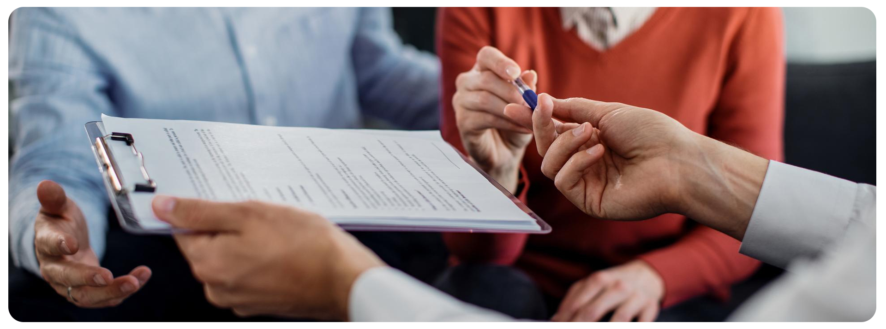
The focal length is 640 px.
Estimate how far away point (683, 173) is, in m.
0.546
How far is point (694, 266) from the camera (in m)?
0.727
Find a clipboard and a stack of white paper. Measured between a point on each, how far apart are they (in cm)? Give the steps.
Clipboard: pixel (149, 185), depth ~ 42.5 cm
Stack of white paper: pixel (318, 173), depth ~ 49.1 cm
Offset across the image ~ 10.0 cm
Depth offset = 49.1 - 42.5 = 6.6 cm
Straight-line distance = sqrt(offset across the image**2 + depth offset**2) = sqrt(10.0**2 + 6.6**2) = 12.0 cm
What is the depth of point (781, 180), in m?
0.533
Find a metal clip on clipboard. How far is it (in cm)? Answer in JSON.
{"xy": [114, 167], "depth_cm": 44.8}
